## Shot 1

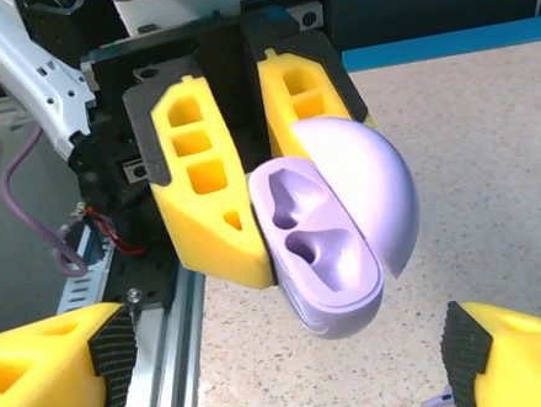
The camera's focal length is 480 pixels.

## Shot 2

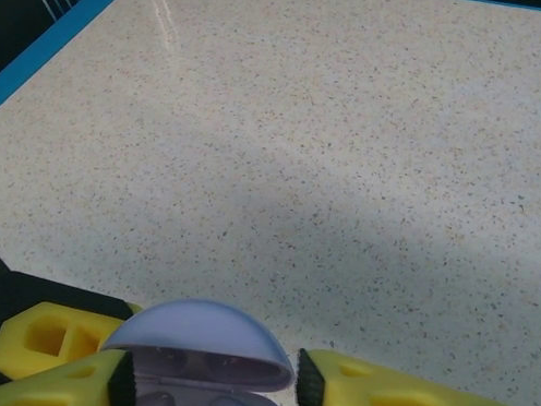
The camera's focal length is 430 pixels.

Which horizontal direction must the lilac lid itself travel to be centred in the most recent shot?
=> right
